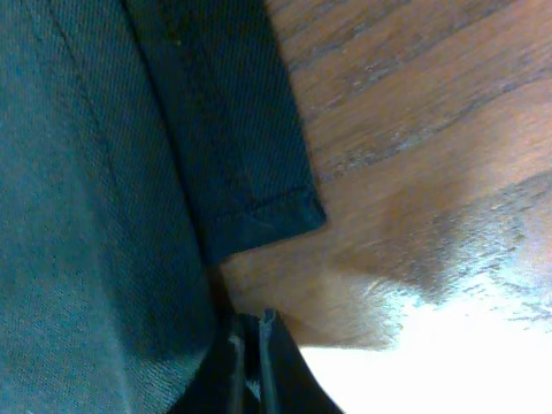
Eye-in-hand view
Measured from the camera, the surface at (524,262) is 7.9 cm away.
The 3D distance between the surface at (259,168) and the surface at (75,303) comes to 6.2 cm.
The surface at (199,138) and the surface at (524,262) sit about 7.2 cm from each other.
